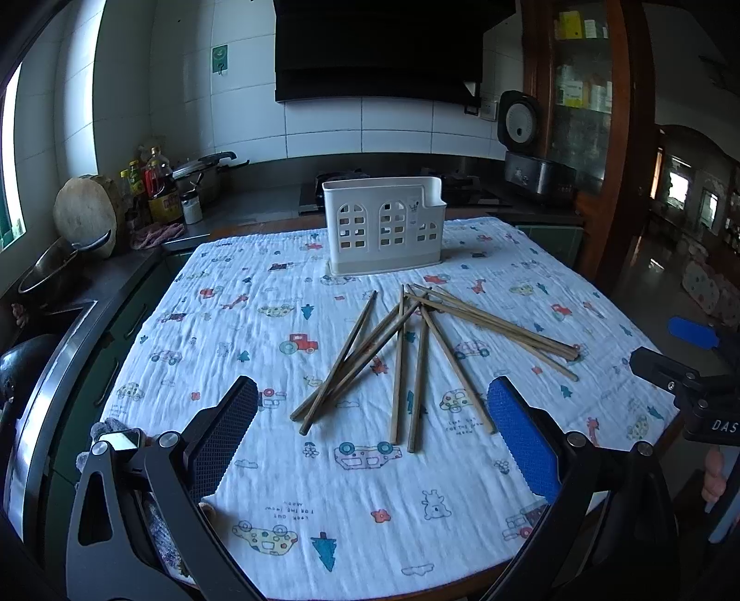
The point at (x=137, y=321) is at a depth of 20.9 inches.
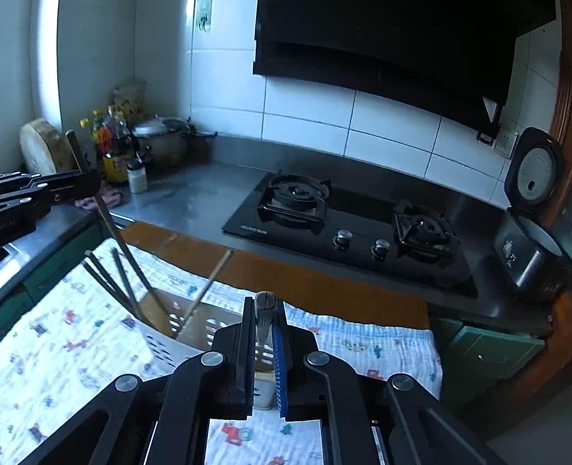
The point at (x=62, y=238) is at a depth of 24.2 inches.
